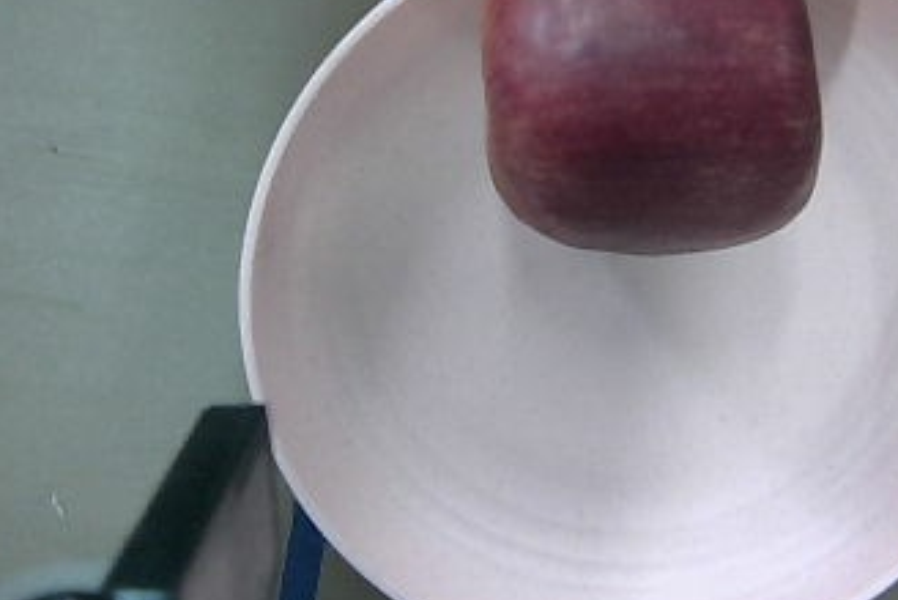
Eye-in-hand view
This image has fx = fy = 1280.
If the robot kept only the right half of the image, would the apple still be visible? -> yes
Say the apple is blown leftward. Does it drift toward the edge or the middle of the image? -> the middle
